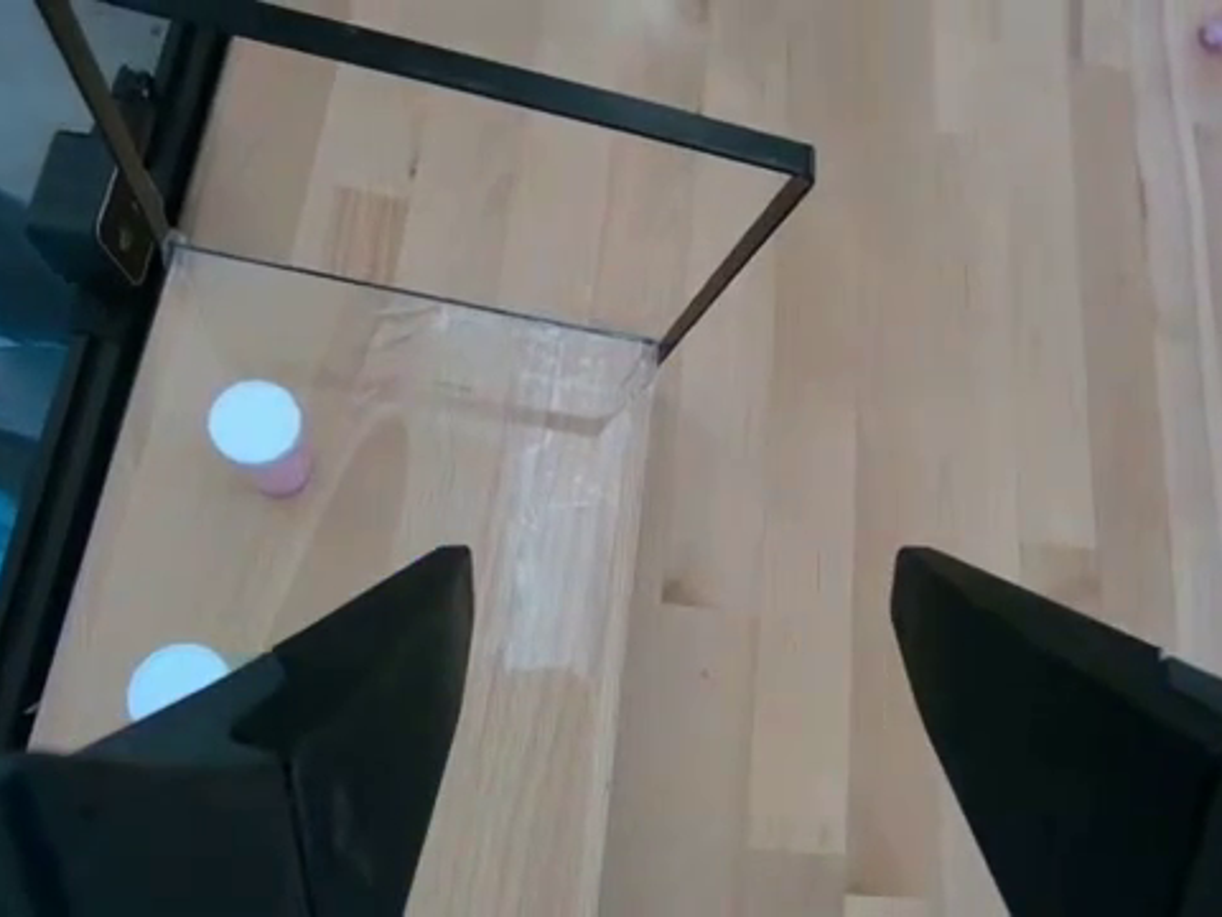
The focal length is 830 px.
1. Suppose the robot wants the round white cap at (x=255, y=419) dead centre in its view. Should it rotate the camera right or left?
Left.
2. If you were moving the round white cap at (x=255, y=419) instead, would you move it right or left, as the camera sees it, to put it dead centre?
Right.
